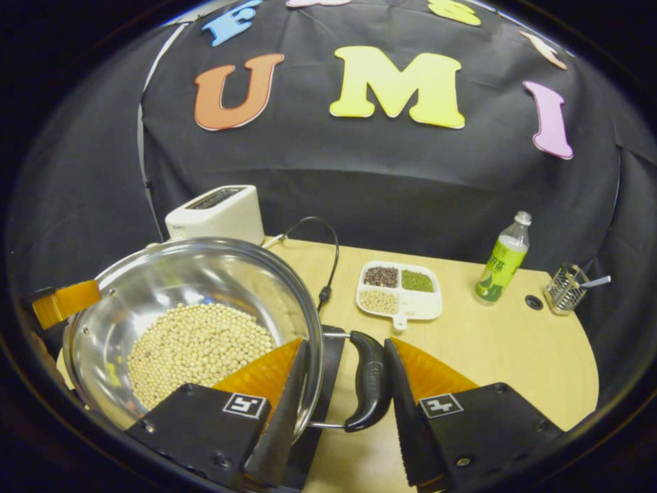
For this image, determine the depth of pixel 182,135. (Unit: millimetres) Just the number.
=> 528
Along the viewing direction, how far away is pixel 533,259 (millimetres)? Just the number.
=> 547
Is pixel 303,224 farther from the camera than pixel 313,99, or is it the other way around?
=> pixel 303,224
